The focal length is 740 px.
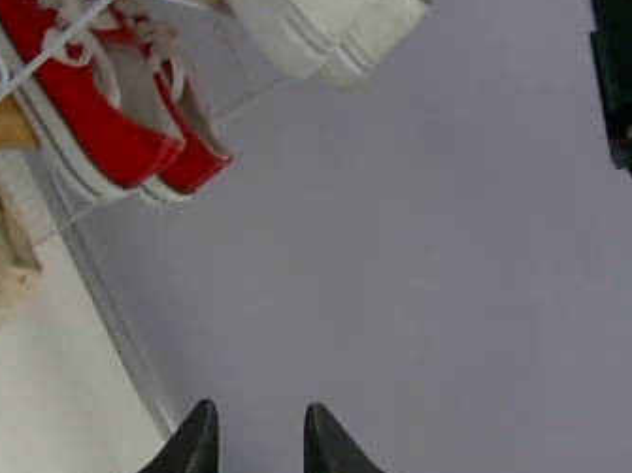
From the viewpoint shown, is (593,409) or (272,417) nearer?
(593,409)

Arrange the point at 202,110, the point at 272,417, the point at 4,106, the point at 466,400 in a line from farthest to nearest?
the point at 272,417 → the point at 466,400 → the point at 202,110 → the point at 4,106

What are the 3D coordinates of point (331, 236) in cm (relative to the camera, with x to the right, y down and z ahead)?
(1.6, 0.1, 84.8)

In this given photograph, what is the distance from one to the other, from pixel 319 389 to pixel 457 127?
33.7 centimetres

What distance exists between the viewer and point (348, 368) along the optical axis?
86.2cm

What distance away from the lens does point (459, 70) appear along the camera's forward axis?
2.574 feet

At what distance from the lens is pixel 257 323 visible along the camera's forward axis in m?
0.891

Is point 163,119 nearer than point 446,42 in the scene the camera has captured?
Yes

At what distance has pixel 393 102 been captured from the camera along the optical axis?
0.808m

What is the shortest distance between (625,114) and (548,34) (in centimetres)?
37.2

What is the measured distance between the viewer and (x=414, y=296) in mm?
827

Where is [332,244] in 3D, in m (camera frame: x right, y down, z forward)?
(0.018, 0.010, 0.849)

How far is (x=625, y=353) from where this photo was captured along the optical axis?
2.528ft

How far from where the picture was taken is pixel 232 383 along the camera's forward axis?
91.2 centimetres

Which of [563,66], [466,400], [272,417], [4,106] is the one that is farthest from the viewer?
[272,417]

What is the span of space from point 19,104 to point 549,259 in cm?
53.5

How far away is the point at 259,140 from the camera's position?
2.824 ft

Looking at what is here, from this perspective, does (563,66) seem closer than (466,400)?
Yes

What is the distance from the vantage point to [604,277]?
0.767 meters

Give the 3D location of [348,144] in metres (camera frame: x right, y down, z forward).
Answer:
(0.034, -0.099, 0.829)

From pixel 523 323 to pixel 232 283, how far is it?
0.338m

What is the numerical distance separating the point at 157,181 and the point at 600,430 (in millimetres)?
540

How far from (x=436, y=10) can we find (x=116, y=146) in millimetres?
418
